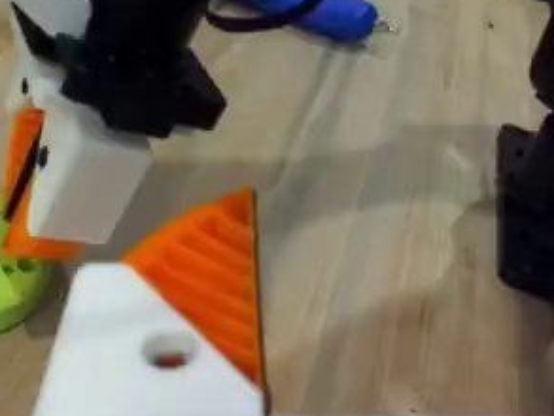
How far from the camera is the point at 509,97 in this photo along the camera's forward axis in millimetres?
651

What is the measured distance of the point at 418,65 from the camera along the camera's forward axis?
65.6 centimetres

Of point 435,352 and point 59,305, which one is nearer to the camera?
point 59,305

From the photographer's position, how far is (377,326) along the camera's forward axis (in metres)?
0.384

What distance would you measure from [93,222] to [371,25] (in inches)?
17.18

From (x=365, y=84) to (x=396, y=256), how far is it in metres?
0.219

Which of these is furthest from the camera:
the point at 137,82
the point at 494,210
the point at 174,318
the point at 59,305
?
the point at 494,210

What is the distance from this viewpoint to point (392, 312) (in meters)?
0.394

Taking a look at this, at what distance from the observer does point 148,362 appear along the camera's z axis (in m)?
0.111

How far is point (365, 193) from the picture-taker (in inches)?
18.71

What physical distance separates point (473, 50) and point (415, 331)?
1.390 ft

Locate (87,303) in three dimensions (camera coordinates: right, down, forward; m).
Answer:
(-0.033, 0.017, 0.121)

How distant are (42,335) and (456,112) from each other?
0.411 meters

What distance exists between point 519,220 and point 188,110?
299mm

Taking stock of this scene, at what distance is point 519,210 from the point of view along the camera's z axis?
0.485 metres

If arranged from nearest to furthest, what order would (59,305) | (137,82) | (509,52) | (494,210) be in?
(137,82)
(59,305)
(494,210)
(509,52)

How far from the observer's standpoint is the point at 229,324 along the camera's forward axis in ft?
0.400

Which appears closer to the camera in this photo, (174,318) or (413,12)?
(174,318)

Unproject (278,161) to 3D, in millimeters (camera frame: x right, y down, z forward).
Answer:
(1, -32, 480)

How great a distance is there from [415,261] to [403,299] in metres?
0.036

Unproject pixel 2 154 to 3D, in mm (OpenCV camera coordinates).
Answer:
(-168, -33, 417)

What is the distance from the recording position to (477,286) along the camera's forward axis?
1.410 ft

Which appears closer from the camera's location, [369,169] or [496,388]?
[496,388]
